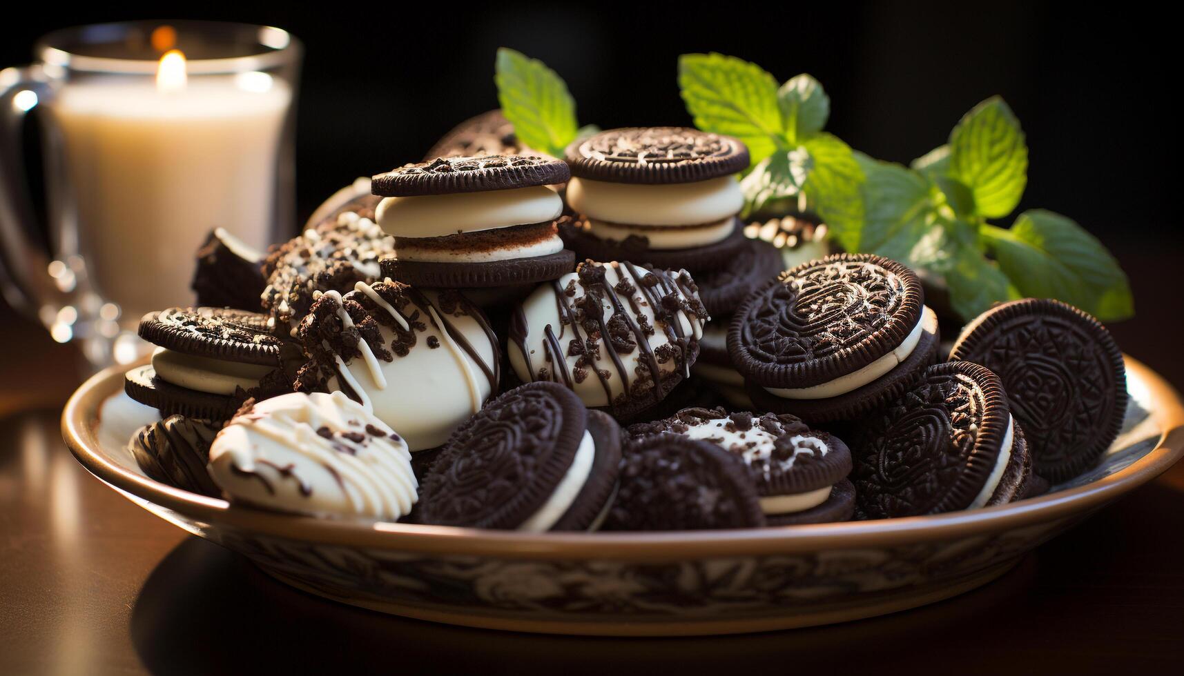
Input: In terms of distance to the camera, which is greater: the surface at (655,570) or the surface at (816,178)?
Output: The surface at (816,178).
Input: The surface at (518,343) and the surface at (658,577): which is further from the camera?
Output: The surface at (518,343).
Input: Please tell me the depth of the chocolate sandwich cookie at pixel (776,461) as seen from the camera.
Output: 36.5 centimetres.
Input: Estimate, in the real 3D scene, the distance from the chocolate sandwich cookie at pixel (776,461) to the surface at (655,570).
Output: 4.5 centimetres.
